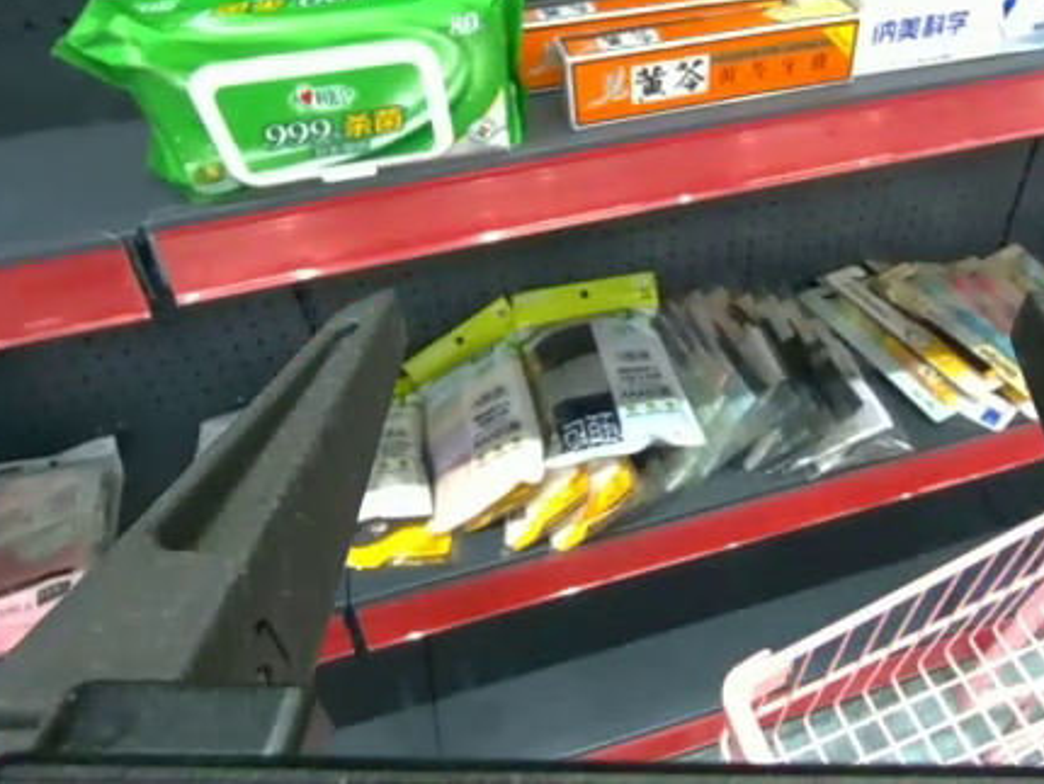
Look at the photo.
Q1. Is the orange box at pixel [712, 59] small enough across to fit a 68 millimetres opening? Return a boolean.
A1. True

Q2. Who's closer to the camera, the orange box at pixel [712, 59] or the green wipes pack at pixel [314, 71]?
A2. The green wipes pack

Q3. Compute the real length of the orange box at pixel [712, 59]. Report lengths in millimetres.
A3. 178 millimetres

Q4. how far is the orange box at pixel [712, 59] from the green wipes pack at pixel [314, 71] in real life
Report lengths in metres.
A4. 0.219 metres

